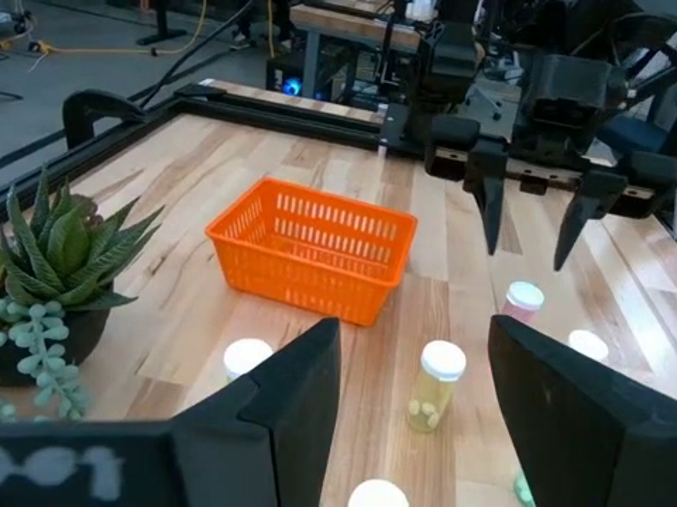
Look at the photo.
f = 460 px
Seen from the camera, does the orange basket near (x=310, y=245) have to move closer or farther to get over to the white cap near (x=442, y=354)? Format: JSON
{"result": "closer"}
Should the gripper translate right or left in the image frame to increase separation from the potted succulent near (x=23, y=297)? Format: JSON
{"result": "right"}
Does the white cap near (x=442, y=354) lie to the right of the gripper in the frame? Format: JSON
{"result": true}
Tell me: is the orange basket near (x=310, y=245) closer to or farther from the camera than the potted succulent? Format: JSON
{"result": "farther"}
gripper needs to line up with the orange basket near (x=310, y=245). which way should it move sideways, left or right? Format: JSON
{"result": "left"}
